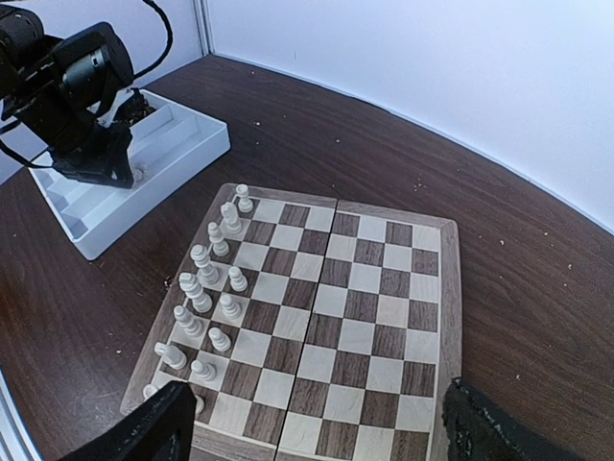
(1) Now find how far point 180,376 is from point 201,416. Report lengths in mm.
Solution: 41 mm
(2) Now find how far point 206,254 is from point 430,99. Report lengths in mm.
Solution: 453 mm
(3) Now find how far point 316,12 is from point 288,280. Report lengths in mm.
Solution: 518 mm
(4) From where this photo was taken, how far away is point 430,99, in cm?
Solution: 51.2 cm
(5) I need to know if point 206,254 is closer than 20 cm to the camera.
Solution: No
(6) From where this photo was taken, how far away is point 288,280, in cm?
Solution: 30.8 cm
